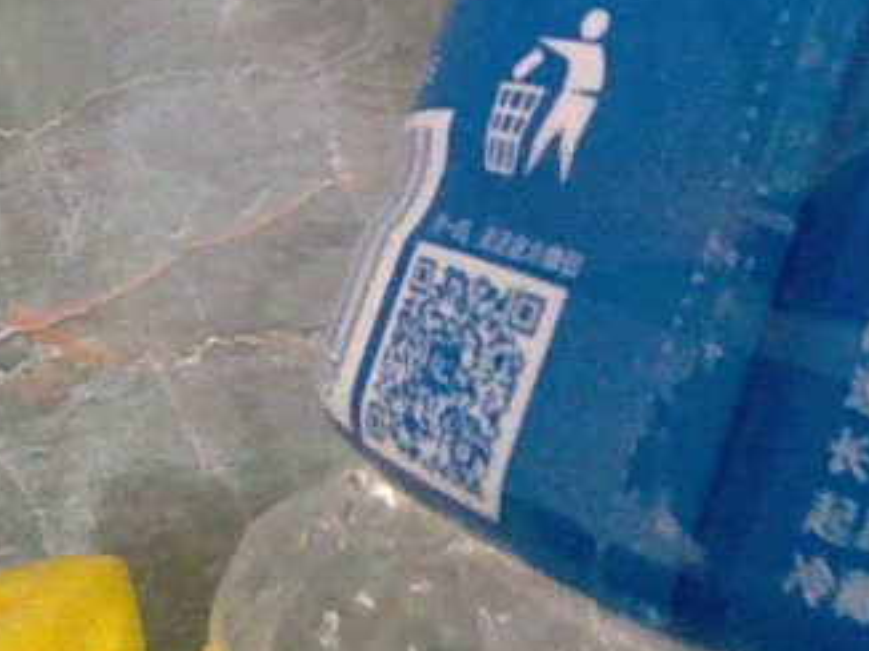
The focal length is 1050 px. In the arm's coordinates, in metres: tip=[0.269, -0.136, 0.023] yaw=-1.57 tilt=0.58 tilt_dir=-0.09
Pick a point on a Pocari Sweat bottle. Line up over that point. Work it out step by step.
Pocari Sweat bottle: pixel (843, 326)
Going straight down, the gripper lands at: (592, 553)
Gap right in the image ≈ 0.012 m
Gap up in the image ≈ 0.023 m
Image right, in the arm's axes = (cos(yaw), sin(yaw)) = (cos(-1.57), sin(-1.57)) = (0.001, -1.000)
Image up, in the arm's axes = (-sin(yaw), cos(yaw)) = (1.000, 0.001)
Move = gap right × image right + gap up × image up = 0.012 × (0.001, -1.000) + 0.023 × (1.000, 0.001) = (0.023, -0.012) m
New position = tip + move = (0.269, -0.136) + (0.023, -0.012) = (0.292, -0.148) m
Distance to move = √(0.023² + (-0.012)²) = 0.026 m
Lined up to begin with (within 0.02 m)? 0.026 ≥ 0.02, so no
